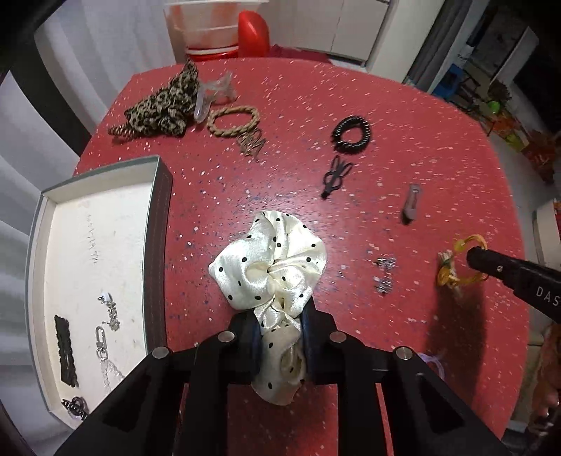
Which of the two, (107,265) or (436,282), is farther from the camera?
(436,282)

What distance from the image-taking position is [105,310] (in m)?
0.145

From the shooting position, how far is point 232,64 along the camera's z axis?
264 millimetres

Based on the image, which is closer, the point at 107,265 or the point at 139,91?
the point at 107,265

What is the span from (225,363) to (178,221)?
146mm

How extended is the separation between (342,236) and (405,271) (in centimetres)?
7.4

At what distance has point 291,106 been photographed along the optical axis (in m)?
0.233

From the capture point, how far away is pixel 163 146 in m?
0.204

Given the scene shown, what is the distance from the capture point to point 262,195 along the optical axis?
0.632 ft

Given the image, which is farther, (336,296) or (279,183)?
(279,183)

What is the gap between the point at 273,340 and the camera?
91mm

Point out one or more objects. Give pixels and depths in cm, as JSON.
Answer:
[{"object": "box", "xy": [160, 224], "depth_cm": 16.2}, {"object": "cream dotted scrunchie", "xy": [270, 266], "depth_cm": 11.4}, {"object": "red table", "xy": [403, 115], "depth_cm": 25.3}]

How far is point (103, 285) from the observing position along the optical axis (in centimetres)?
15.2

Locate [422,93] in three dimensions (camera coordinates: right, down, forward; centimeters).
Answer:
(28.0, -29.0, 29.0)

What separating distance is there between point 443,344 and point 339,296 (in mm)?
140

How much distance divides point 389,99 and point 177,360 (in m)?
0.397

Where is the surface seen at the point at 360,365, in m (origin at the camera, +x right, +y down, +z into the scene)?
(0.027, 0.043, 0.062)

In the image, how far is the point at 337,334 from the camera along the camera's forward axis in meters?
0.081
